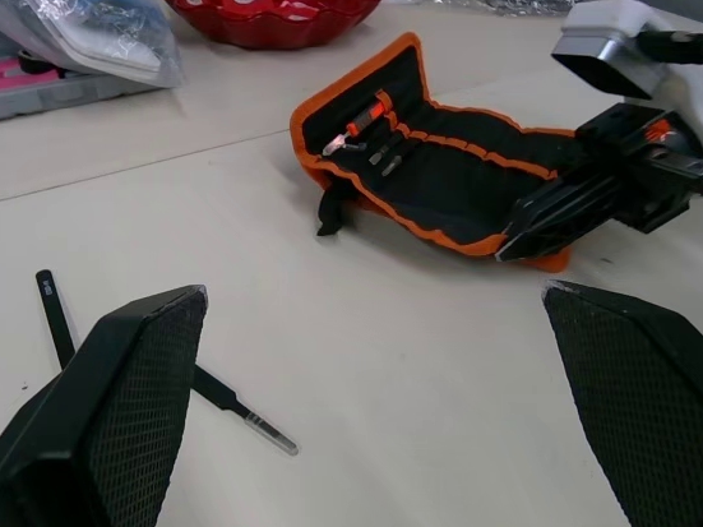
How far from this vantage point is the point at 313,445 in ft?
0.681

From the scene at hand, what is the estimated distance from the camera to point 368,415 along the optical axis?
8.64 inches

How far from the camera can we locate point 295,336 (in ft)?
0.819

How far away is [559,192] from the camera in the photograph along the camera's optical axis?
10.49 inches

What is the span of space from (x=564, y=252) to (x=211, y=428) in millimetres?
215

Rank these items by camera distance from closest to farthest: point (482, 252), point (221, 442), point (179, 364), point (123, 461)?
point (123, 461) → point (179, 364) → point (221, 442) → point (482, 252)

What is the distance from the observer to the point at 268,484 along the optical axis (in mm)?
195

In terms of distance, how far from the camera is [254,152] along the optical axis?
1.258 feet

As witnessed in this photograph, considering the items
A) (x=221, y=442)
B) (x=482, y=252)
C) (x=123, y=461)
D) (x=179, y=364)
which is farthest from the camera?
(x=482, y=252)

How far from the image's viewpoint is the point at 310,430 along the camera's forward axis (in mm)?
213

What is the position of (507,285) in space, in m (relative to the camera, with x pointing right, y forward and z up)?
(0.085, 0.279, -0.012)

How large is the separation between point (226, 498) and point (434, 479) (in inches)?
3.16

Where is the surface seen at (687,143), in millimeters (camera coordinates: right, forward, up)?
(161, 244, 58)

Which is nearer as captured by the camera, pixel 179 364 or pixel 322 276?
pixel 179 364

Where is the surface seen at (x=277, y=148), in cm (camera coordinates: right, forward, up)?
(-5.8, 38.7, 8.9)

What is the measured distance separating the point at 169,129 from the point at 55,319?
0.706 feet

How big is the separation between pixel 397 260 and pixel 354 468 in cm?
12.7

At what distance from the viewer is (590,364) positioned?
0.089 m

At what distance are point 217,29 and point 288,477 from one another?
0.455 meters

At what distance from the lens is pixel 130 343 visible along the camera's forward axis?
0.224ft

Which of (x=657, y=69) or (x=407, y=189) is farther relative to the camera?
(x=407, y=189)

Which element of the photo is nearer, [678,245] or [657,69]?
[657,69]
